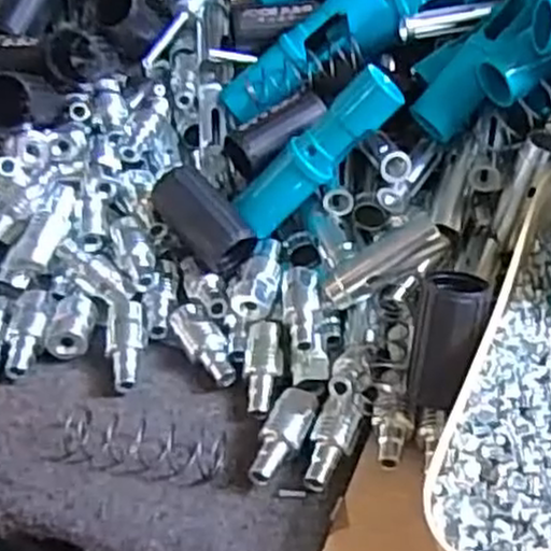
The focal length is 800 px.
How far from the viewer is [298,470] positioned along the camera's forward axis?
393 millimetres

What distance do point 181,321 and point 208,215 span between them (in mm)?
61

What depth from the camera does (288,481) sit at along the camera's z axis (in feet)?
1.288

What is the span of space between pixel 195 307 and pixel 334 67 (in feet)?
0.577

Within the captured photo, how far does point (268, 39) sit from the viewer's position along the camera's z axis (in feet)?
1.736

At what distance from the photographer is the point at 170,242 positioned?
1.643ft

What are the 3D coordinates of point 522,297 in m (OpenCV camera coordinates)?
(0.127, 0.011, 0.399)

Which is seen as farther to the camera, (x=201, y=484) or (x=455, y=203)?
(x=455, y=203)

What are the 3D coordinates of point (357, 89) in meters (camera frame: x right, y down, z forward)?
(0.047, -0.105, 0.446)

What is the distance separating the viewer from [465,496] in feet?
1.082

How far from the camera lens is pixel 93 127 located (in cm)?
52.7

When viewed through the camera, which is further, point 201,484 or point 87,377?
point 87,377

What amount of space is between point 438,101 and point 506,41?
1.97 inches

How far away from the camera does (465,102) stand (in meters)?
0.446

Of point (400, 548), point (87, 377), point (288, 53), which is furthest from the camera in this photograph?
point (288, 53)

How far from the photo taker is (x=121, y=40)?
0.547 metres

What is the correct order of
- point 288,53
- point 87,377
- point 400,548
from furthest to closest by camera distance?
point 288,53, point 87,377, point 400,548

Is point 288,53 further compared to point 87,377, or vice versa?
point 288,53

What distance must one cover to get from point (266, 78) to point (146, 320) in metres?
0.171

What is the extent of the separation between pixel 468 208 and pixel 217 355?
170 mm

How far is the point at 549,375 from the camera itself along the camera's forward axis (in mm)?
358

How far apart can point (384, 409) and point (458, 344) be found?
5.5 centimetres

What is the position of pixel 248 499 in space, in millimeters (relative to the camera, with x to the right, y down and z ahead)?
(-12, 108, 390)
